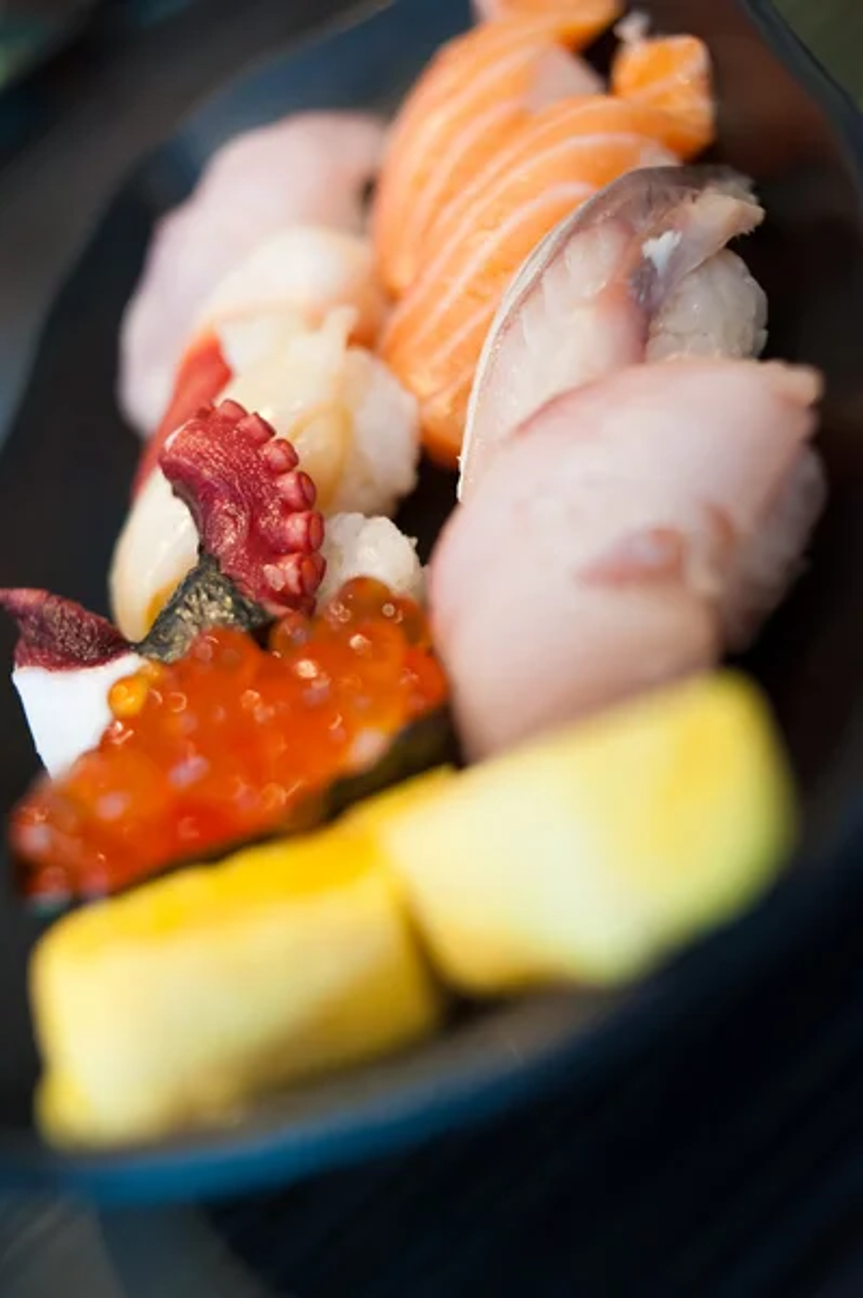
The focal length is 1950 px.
How wide should I open the fingers to get around the octopus tentacle at pixel (249, 505), in inches?
0.6 inches
How long is the red fish roe at pixel (228, 743) at its longest point, in inches?
2.1 inches
the white fish nigiri at pixel (621, 541), width
(in inches)
1.3 inches
Estimate how far the salmon nigiri at pixel (511, 232) lies from the white fish nigiri at pixel (621, 541) in the physical scene. (in inches)
2.9 inches
How far from the camera would you say the white fish nigiri at pixel (621, 541) is, in inches?
8.3 inches
